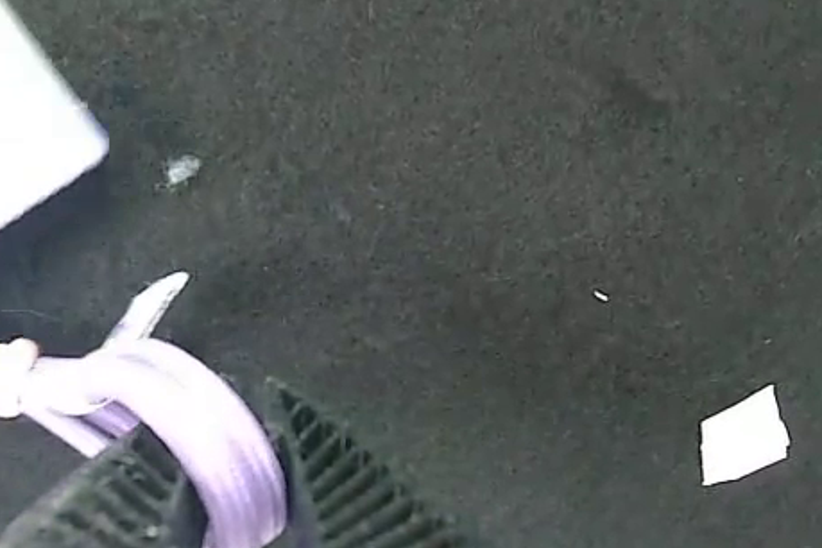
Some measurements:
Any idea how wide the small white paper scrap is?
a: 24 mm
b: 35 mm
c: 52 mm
a

